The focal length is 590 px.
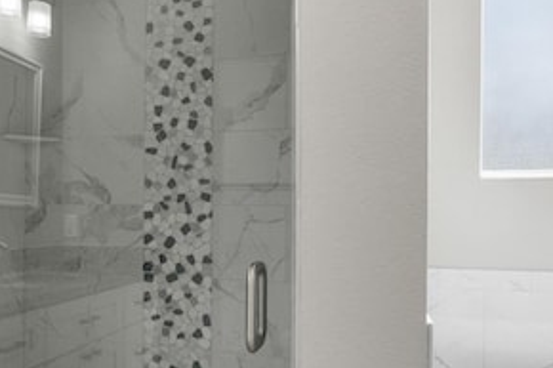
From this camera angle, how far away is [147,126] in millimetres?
1290

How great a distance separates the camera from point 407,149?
116 centimetres

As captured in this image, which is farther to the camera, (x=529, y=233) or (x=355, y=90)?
(x=529, y=233)

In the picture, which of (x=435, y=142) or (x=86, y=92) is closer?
(x=86, y=92)

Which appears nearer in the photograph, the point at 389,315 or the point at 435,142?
the point at 389,315

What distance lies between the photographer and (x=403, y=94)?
1.17 meters

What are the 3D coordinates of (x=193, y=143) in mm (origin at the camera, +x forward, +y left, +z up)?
(1267, 181, 83)

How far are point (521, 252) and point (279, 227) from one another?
4.82ft

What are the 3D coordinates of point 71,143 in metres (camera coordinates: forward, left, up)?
(1.31, 0.47, 0.09)

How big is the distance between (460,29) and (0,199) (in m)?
1.87

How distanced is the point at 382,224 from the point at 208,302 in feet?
1.29

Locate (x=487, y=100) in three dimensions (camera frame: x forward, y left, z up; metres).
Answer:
(2.49, -0.80, 0.31)

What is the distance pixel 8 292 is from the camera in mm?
1323

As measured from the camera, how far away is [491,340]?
2354mm

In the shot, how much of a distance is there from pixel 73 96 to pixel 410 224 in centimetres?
78

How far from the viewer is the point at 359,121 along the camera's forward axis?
46.4 inches

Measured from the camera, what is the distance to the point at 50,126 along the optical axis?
4.33ft

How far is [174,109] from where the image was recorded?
128 cm

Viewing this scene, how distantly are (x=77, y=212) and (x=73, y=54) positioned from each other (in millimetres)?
356

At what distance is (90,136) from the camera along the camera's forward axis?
1.31 meters

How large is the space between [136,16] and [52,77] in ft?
0.77
